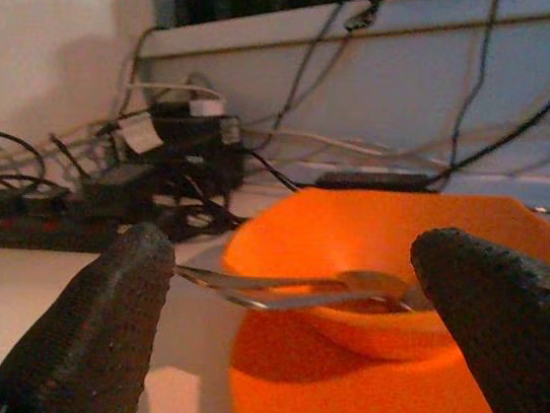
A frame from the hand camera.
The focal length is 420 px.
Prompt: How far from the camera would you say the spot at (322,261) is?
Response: About 29.4 cm.

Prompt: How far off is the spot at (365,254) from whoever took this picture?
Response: About 30.7 cm.

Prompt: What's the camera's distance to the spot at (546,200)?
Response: About 45.0 cm.

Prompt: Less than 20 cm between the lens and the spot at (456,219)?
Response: No.

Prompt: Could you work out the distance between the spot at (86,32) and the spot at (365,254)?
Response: About 57.8 cm.

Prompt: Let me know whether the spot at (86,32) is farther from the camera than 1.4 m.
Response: No.

